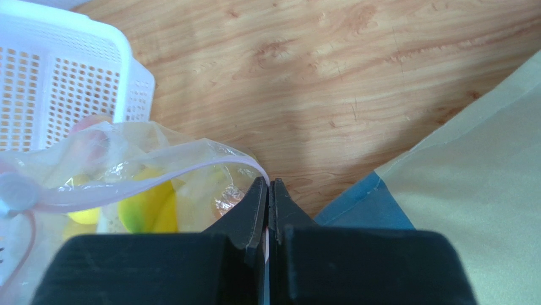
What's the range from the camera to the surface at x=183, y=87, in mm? About 384 mm
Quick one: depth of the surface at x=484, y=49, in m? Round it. About 0.30 m
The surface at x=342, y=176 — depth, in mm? About 349 mm
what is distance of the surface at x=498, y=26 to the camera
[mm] About 294 mm
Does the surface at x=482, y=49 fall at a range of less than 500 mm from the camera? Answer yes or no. Yes
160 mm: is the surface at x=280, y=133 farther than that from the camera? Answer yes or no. Yes
